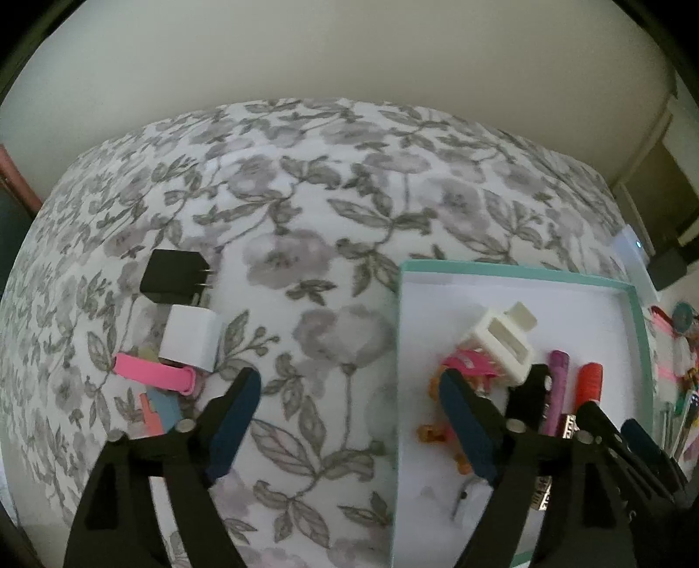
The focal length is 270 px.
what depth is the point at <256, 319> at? Approximately 19.3 cm.
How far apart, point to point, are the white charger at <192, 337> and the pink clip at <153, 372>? Approximately 3.8 cm.
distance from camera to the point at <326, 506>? Approximately 14.1 cm.
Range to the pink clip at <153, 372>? Approximately 13.4 cm.
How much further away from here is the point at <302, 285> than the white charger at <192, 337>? Approximately 4.2 cm.
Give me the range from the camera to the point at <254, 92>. Approximately 33.4 cm.
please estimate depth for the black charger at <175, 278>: Approximately 17.8 cm.
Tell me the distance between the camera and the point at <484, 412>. Approximately 7.8 cm.
